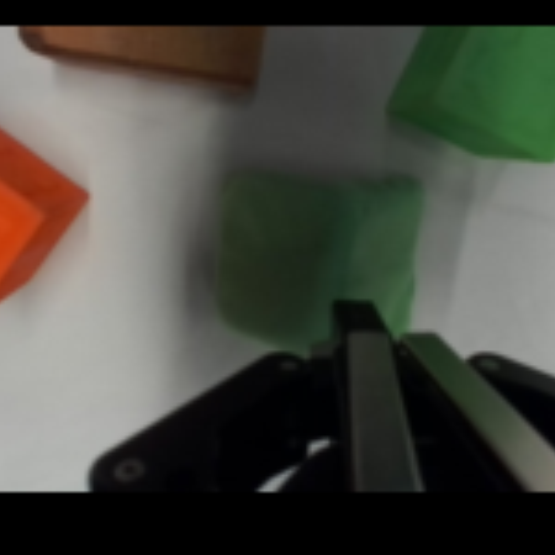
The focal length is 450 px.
Say the depth of the spot at <379, 86>.
roughly 8.2 in
Depth of the spot at <90, 264> from the viewer?
roughly 8.5 in
At what distance from the camera does the white table at <131, 382> appear? Write "skip" for anything that's not in the picture.
roughly 9.3 in
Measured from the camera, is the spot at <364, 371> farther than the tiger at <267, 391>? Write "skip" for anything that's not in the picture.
skip
what is distance of the green cube at <508, 86> to the camera
Write "skip" for anything that's not in the picture.
roughly 6.4 in
